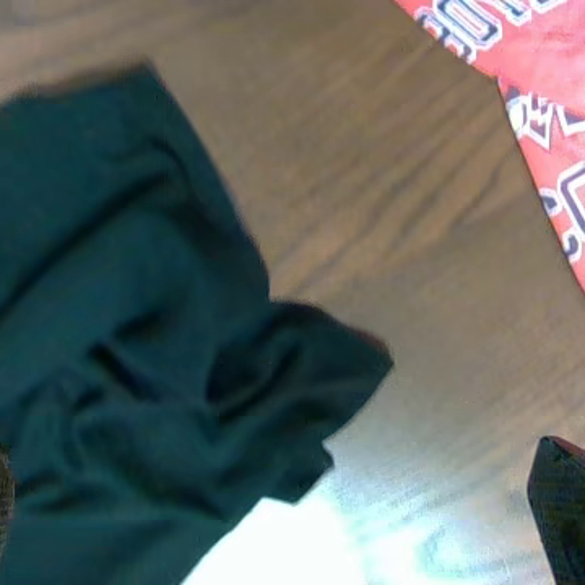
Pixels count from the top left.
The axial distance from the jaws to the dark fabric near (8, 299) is 23.5 cm.
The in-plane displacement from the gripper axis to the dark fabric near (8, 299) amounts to 16.9 cm left and 7.6 cm down.
